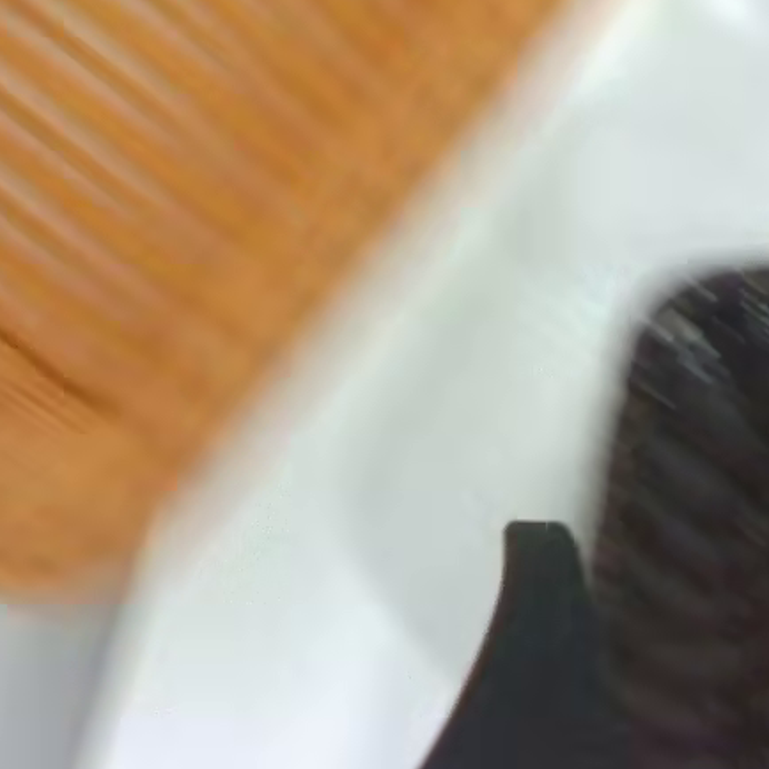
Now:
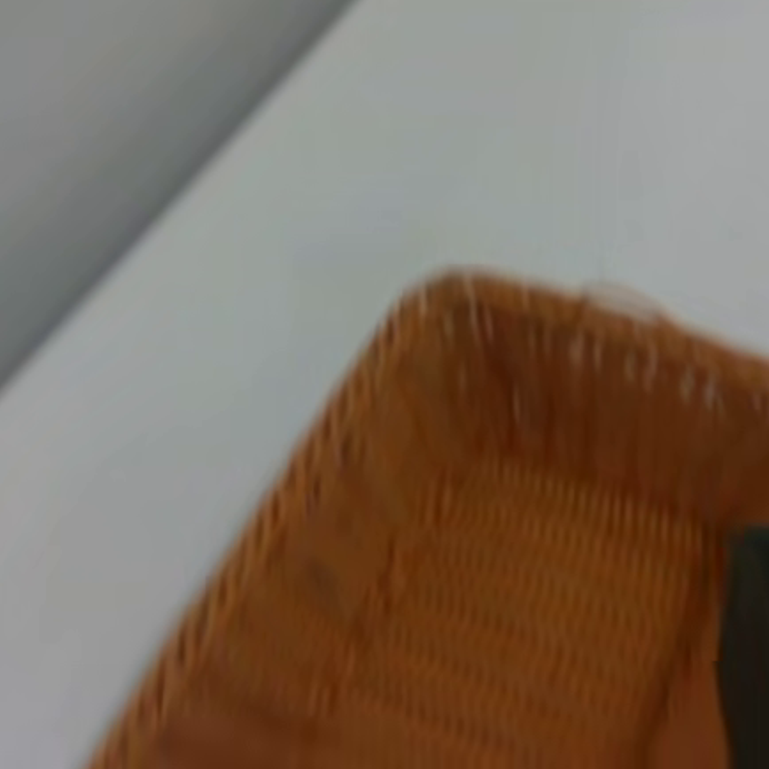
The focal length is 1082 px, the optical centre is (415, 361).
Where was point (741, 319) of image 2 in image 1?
out of view
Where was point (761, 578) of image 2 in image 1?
on the gripper
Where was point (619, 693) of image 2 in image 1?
out of view
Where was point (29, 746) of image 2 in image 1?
out of view
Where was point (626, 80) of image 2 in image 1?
out of view
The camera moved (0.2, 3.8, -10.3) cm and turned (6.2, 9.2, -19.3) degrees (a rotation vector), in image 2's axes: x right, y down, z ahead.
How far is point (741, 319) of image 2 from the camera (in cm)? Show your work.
In image 1: out of view, so can't triangulate
Estimated depth ≈ 60.2 cm
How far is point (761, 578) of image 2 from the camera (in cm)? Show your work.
In image 1: it moves with the camera, so can't triangulate
Estimated depth ≈ 12.2 cm
